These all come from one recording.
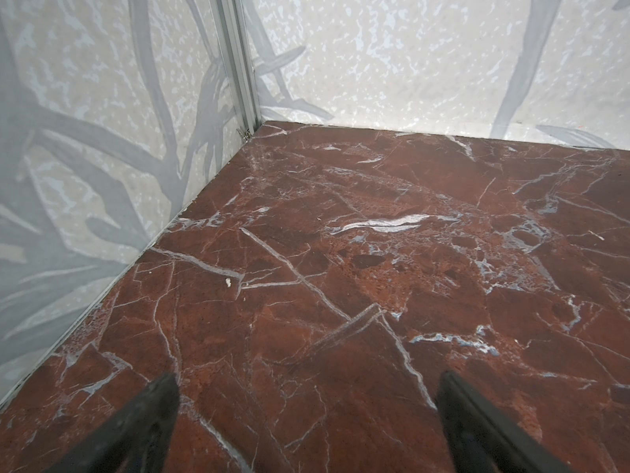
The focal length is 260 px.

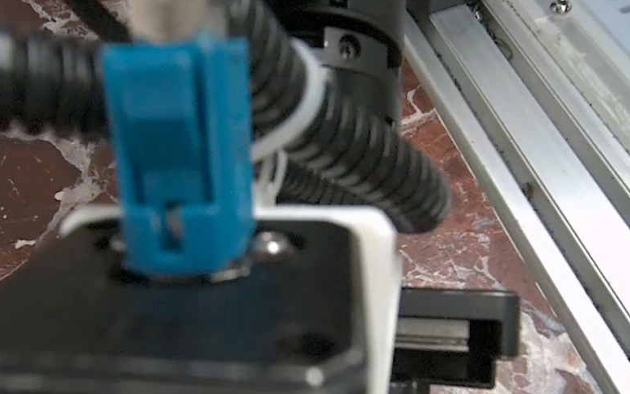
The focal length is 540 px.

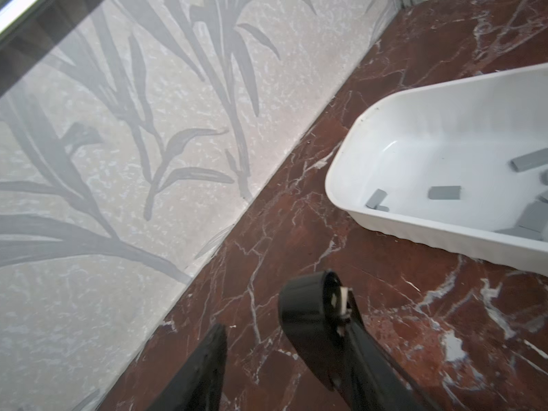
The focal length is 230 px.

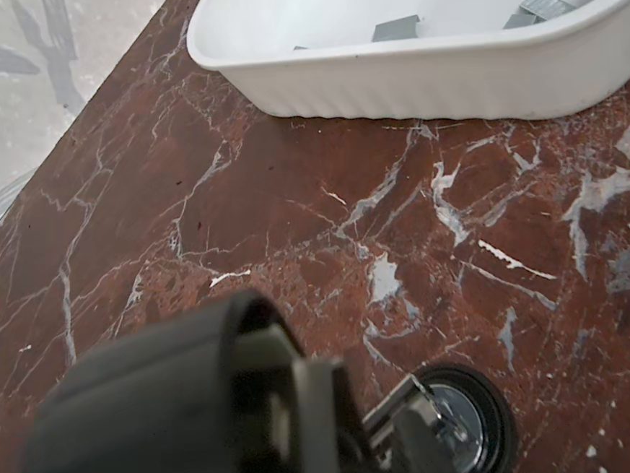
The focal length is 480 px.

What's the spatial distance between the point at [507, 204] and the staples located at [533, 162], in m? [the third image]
0.045 meters

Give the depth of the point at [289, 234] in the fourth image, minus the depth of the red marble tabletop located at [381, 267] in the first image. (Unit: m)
0.037 meters

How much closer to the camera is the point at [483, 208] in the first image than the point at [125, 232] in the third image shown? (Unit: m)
0.142 meters

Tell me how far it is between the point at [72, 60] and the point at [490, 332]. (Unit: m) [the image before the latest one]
0.541 meters

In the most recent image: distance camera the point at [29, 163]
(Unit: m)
0.473 meters

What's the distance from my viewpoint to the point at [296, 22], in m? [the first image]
0.371 meters

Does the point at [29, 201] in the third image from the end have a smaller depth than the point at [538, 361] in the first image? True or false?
False

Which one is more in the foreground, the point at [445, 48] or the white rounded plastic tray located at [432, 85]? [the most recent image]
The point at [445, 48]

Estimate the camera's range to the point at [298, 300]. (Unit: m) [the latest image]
0.246 meters

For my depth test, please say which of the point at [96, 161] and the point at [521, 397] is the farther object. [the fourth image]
The point at [96, 161]

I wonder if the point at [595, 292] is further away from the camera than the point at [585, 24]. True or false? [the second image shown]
False

